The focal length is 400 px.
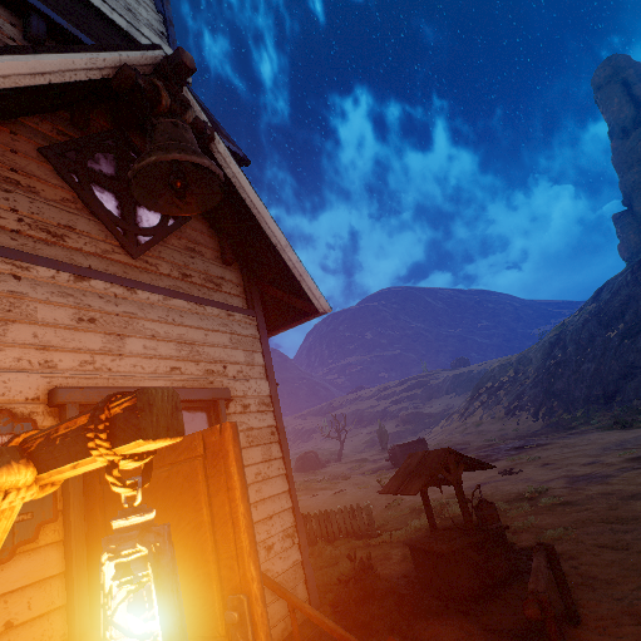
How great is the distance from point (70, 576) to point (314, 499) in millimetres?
19168

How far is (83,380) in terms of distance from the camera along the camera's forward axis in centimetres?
367

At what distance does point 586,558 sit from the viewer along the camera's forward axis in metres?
6.58

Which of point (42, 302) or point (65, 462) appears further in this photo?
point (42, 302)

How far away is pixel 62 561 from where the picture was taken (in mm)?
3067

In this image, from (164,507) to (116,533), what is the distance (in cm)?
200

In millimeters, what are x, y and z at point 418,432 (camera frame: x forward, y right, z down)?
(65011, 16236, 18441)

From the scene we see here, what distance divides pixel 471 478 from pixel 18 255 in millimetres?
19145

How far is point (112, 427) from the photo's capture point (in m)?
1.09

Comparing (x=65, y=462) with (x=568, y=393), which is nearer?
(x=65, y=462)

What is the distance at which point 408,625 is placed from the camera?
238 inches

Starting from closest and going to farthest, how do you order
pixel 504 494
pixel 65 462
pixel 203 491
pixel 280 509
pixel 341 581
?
1. pixel 65 462
2. pixel 203 491
3. pixel 280 509
4. pixel 341 581
5. pixel 504 494

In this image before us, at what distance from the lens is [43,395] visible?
336cm

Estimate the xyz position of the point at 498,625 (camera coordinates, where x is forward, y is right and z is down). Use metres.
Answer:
(5.33, 2.46, 4.21)

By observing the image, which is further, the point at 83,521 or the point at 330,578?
the point at 330,578

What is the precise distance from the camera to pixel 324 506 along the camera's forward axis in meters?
18.8

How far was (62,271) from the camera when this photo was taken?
388cm

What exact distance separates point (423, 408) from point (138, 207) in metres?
73.1

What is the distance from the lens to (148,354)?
4.32m

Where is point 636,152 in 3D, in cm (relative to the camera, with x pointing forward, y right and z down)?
(4840, 4004, -2126)

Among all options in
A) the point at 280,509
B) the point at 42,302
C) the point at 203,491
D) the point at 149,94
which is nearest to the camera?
the point at 203,491

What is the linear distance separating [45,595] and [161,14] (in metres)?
9.08

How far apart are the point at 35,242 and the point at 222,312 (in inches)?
86.1
